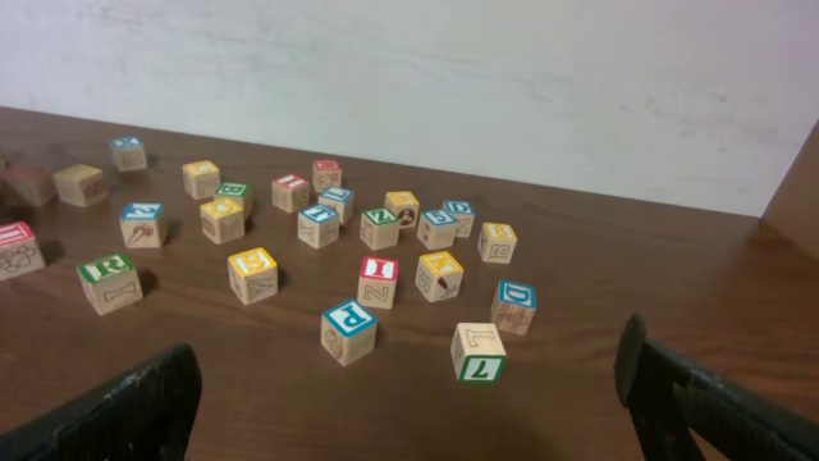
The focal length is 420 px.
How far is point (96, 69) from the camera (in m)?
0.566
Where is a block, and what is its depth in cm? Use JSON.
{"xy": [348, 320], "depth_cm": 29.3}
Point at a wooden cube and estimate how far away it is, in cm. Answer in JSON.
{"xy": [109, 279], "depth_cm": 29.6}
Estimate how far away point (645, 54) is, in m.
0.532
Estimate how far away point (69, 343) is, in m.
0.281
